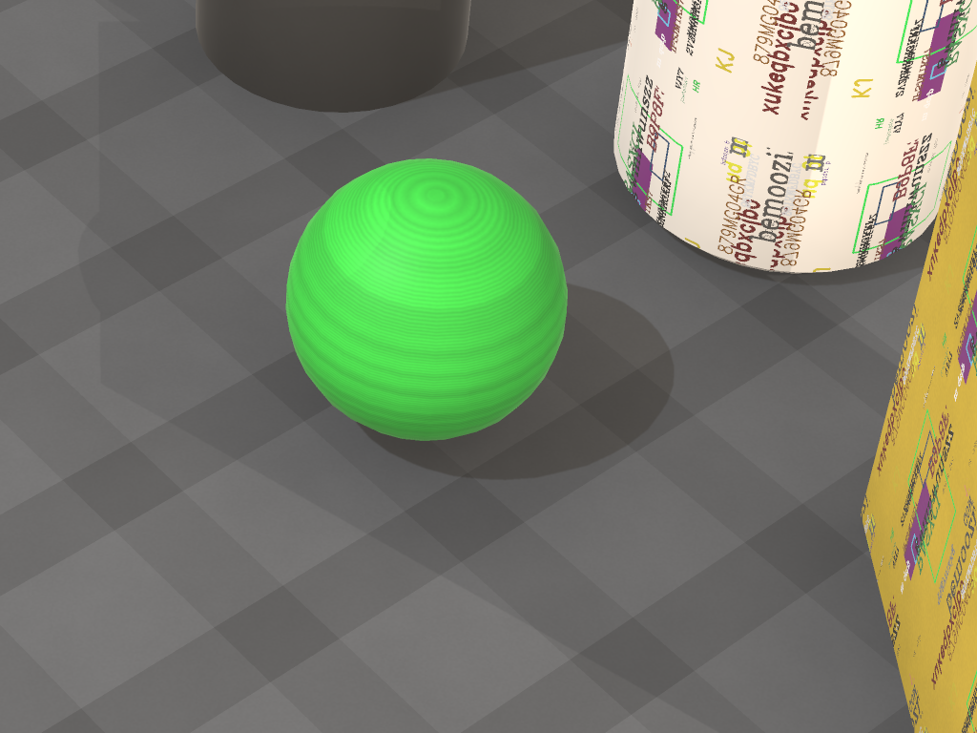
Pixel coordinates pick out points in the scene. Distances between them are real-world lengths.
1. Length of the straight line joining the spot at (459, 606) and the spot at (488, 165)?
roughly 154 mm
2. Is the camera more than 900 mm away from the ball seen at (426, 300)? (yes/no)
no
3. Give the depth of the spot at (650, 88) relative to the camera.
Somewhere near 743 mm.
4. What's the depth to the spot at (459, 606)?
That's 674 mm.
